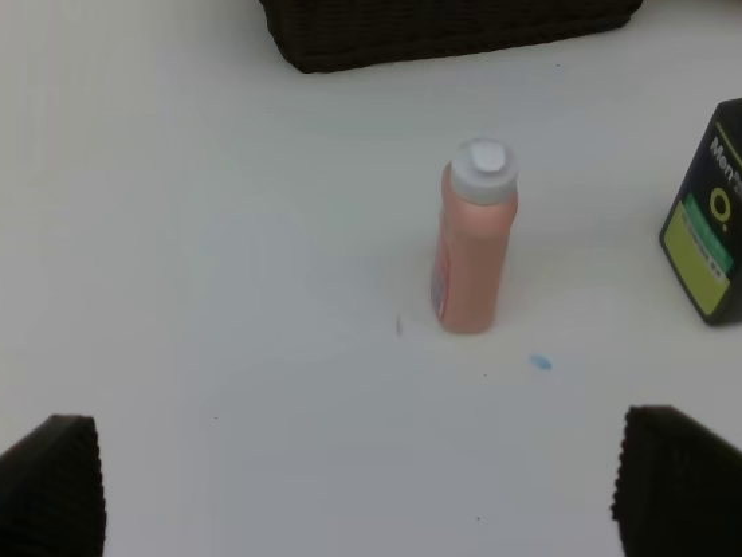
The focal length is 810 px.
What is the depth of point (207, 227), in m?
0.470
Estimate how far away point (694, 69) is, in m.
0.539
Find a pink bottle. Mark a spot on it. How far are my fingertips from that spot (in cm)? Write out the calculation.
Where the fingertips would meet: pixel (356, 439), depth: about 12.4 cm
Pink bottle: pixel (478, 184), depth: about 34.2 cm
Ahead = object depth - fingertip depth = 34.2 - 12.4 = 21.8 cm
Right of the fingertips: about 5.7 cm
Down from the fingertips: about -5.4 cm
Distance = sqrt(ahead^2 + right^2 + down^2) = sqrt(21.8^2 + 5.7^2 + (-5.4)^2) = 23.2 cm
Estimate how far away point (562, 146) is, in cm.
50.1
